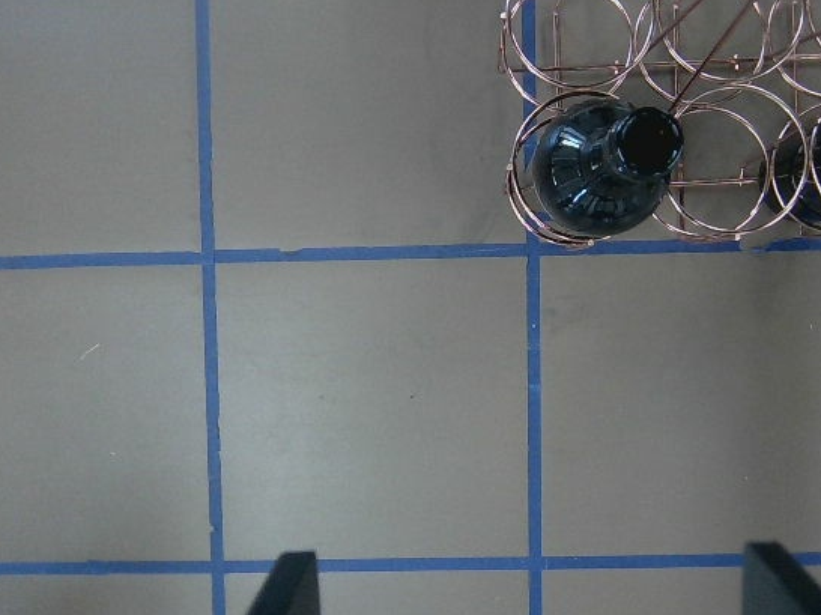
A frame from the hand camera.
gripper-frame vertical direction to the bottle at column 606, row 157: up
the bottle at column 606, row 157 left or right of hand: right
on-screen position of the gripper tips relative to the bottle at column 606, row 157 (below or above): below
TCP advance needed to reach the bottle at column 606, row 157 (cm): 13.0
